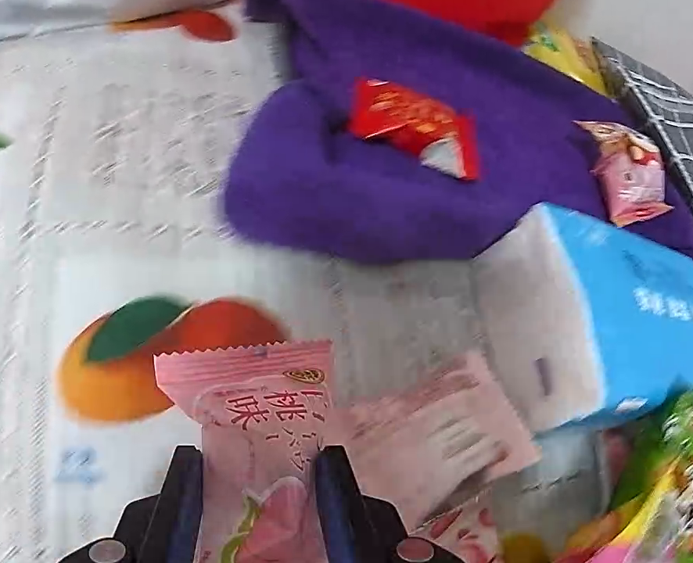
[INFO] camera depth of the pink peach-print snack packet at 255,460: 105mm
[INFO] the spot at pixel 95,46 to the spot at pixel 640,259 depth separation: 38mm
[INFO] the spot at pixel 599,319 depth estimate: 161mm
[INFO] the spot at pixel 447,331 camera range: 205mm
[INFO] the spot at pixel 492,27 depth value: 339mm
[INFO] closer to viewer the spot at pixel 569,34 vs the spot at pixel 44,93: the spot at pixel 44,93
